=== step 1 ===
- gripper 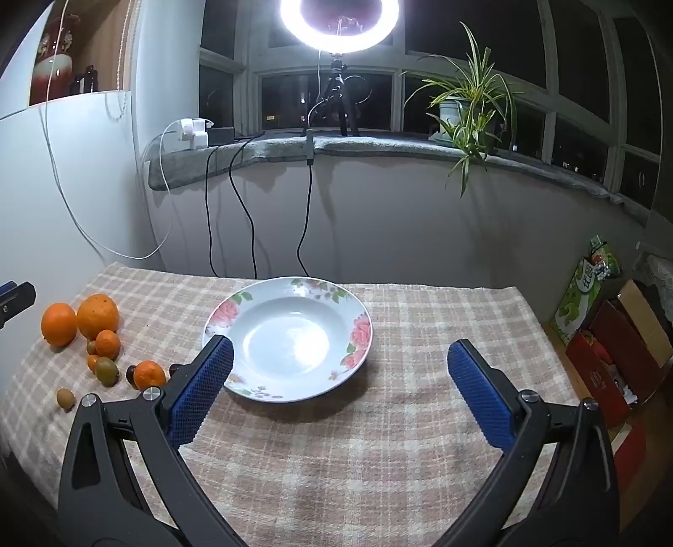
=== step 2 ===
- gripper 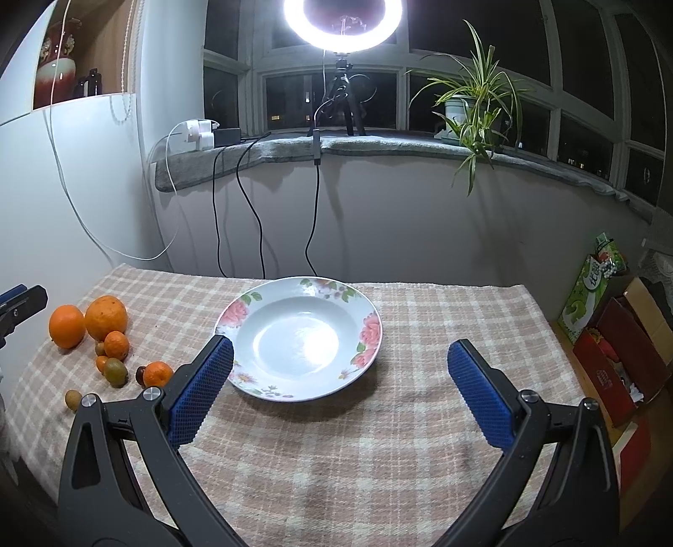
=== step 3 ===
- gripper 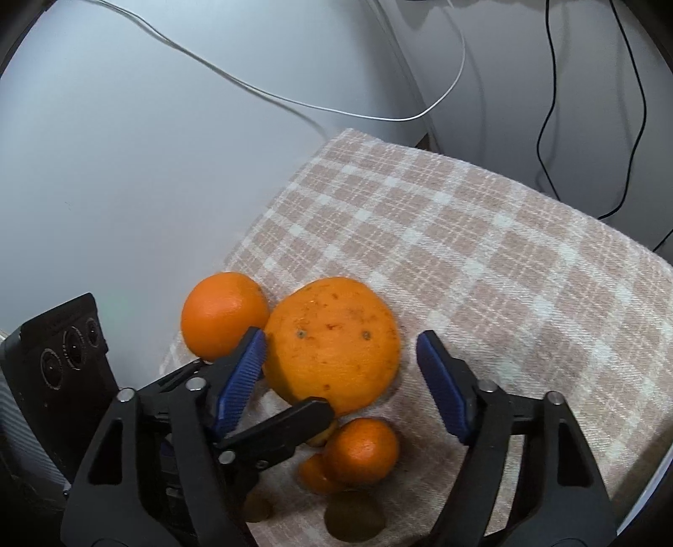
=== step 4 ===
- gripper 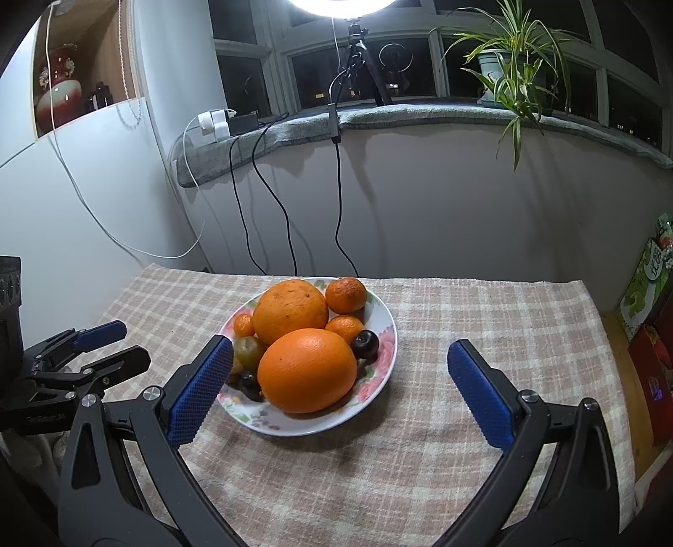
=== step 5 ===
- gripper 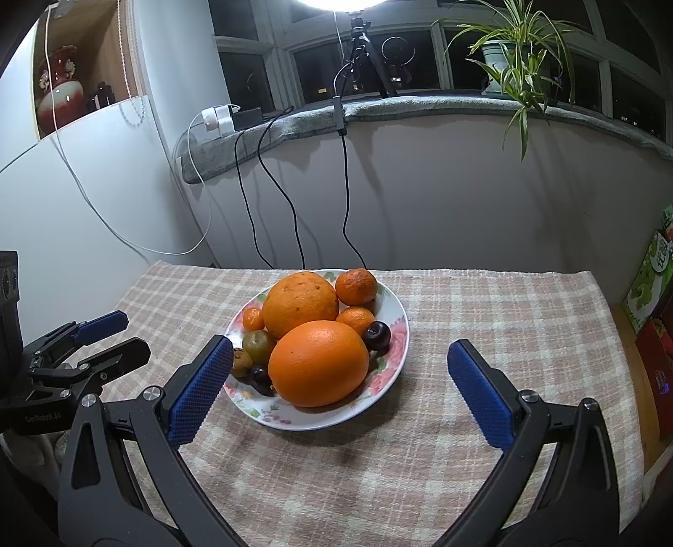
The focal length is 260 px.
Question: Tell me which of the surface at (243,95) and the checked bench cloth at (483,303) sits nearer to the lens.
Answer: The checked bench cloth at (483,303)

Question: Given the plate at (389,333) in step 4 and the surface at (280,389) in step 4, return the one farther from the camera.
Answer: The plate at (389,333) in step 4

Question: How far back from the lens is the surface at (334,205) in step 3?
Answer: 8.8 inches

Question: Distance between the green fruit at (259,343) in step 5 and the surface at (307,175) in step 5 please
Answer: 13.5 inches

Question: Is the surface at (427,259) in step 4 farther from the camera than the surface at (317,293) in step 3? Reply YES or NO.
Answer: YES

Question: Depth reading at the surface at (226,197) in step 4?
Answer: 20.9 inches

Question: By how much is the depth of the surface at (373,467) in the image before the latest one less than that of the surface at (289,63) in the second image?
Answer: 30.3 inches

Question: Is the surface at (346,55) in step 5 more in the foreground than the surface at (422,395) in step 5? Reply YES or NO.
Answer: NO

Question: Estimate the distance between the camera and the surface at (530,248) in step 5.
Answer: 16.1 inches

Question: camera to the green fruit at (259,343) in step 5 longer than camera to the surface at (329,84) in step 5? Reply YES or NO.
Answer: NO

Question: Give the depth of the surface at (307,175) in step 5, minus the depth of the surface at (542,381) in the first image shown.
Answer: 10.1 inches

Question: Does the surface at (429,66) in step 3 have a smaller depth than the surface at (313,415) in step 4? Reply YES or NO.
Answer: NO

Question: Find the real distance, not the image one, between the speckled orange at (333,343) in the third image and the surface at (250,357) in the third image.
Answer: 1.4 inches

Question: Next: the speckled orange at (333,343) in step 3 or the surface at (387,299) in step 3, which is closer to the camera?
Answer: The speckled orange at (333,343) in step 3

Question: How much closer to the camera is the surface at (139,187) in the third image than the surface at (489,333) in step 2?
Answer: 3.9 inches

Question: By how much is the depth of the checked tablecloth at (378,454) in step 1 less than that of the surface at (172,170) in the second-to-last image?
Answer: 13.8 inches

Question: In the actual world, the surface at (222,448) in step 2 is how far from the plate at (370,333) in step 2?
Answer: 7.2 inches

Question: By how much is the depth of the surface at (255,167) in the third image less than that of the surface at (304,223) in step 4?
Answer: 10.7 inches

